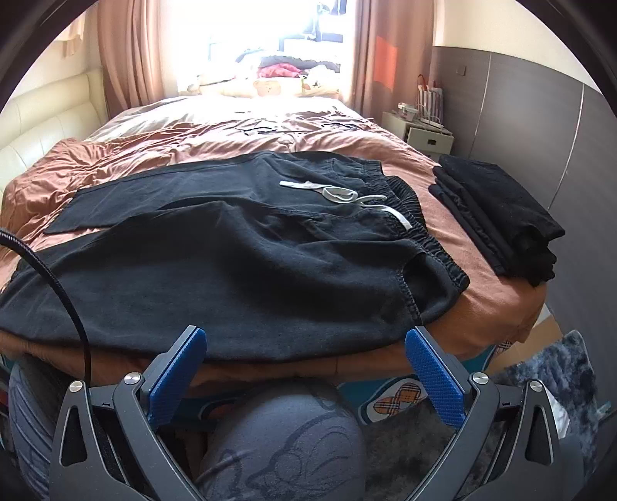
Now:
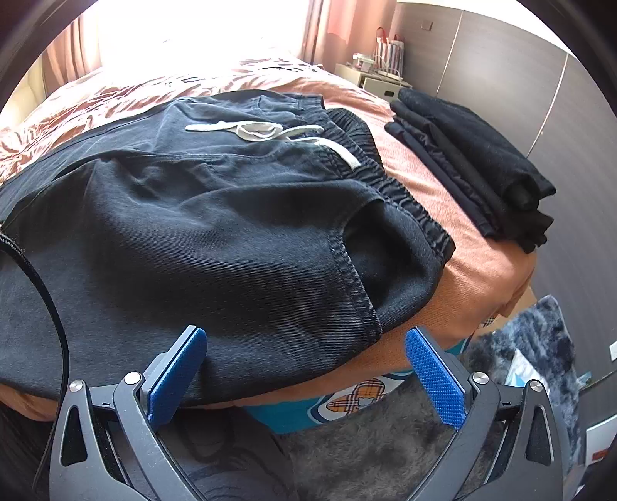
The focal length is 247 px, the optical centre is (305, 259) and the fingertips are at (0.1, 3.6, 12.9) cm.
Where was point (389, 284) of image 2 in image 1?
[427, 300]
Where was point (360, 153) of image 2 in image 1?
[412, 218]
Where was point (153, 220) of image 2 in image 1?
[291, 255]
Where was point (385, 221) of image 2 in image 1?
[425, 265]
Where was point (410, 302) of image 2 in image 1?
[437, 310]
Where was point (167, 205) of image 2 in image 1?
[289, 246]
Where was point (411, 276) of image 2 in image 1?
[439, 296]
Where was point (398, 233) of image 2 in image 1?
[432, 272]
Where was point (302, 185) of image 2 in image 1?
[378, 243]
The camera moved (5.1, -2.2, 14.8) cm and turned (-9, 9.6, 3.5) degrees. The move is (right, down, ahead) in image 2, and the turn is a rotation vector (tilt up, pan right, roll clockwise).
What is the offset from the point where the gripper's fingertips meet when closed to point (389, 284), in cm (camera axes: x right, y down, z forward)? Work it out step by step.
Same point in image 1: (427, 300)
Lens distortion: too large to triangulate
Depth by eye ~ 19.9 cm
Right of the camera ~ 7.1 cm
Down from the camera ~ 2.1 cm
From the fingertips = (right, down, depth) - fingertips = (7.1, 2.1, 19.9) - (0.1, 3.6, 12.9) = (7.0, -1.5, 7.0) cm
Between the fingers? no
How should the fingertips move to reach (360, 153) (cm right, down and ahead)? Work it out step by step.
Same point in image 1: (412, 218)
Lens distortion: too large to triangulate
Depth by eye ~ 28.8 cm
Right of the camera ~ 7.0 cm
Down from the camera ~ -13.5 cm
From the fingertips = (right, down, depth) - fingertips = (7.0, -13.5, 28.8) - (0.1, 3.6, 12.9) = (6.9, -17.1, 15.9) cm
Between the fingers? no
